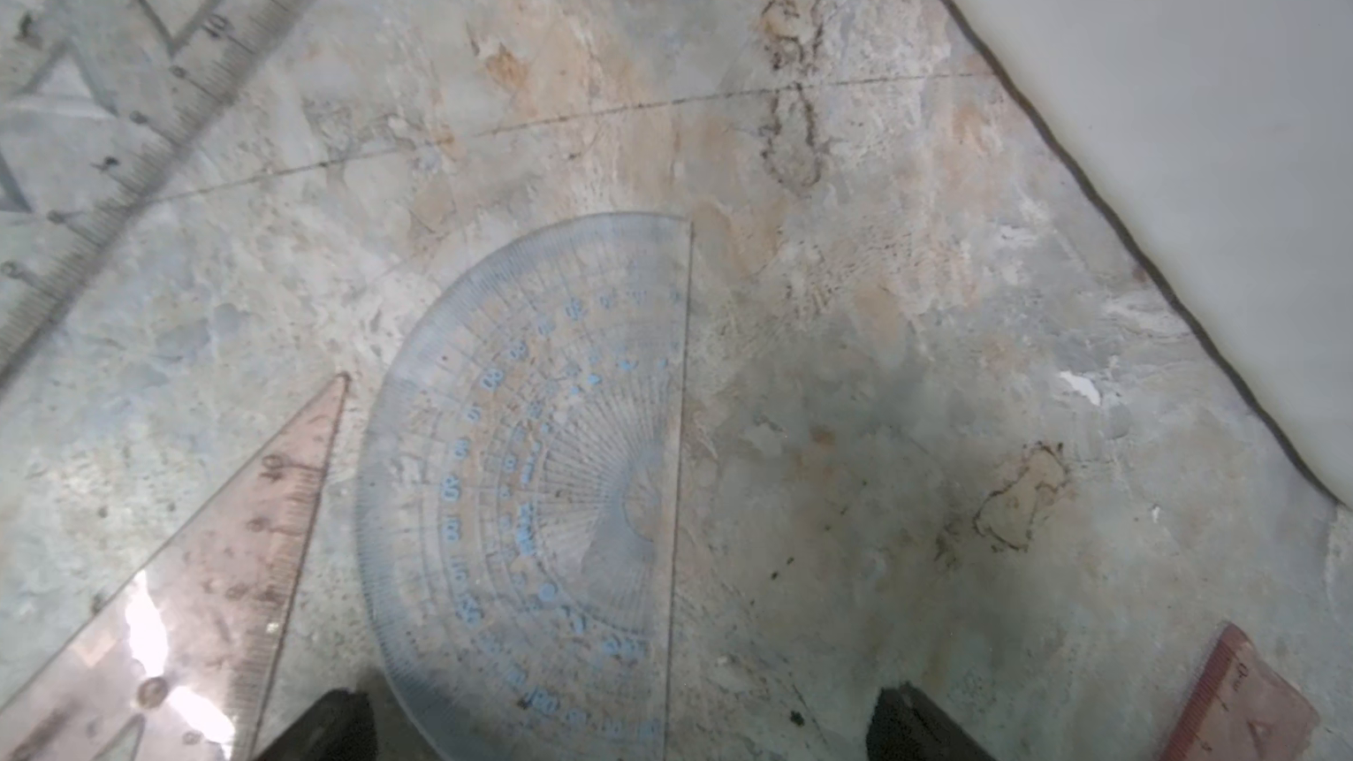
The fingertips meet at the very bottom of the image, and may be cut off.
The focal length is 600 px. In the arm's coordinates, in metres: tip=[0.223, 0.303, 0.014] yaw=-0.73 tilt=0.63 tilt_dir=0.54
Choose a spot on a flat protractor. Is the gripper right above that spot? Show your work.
Flat protractor: at (528, 521)
Going straight down, the gripper lands at: (598, 690)
Gap right in the image ≈ -0.013 m
Gap up in the image ≈ 0.028 m
Image right, in the arm's axes = (cos(yaw), sin(yaw)) = (cos(-0.73), sin(-0.73)) = (0.745, -0.667)
Image up, in the arm's axes = (-sin(yaw), cos(yaw)) = (0.667, 0.745)
Move = gap right * image right + gap up * image up = -0.013 * (0.745, -0.667) + 0.028 * (0.667, 0.745) = (0.009, 0.030) m
Target = tip + move = (0.223, 0.303) + (0.009, 0.030) = (0.232, 0.333) m
Distance to move = sqrt(0.009^2 + 0.030^2) = 0.031 m
Lined up (within 0.02 m)? 0.031 >= 0.02, so no
